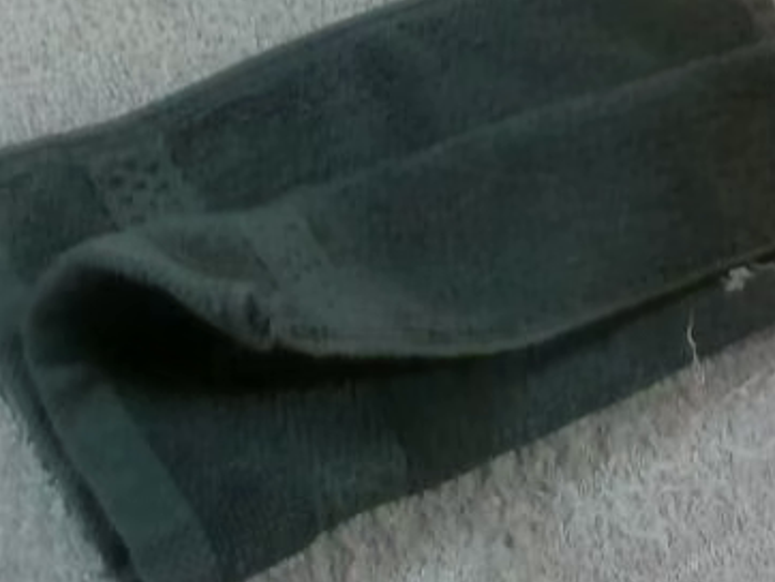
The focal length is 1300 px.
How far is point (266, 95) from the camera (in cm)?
36.4
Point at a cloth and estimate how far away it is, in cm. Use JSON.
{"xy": [292, 294], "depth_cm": 33.6}
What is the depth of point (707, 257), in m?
0.379
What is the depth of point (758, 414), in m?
0.381
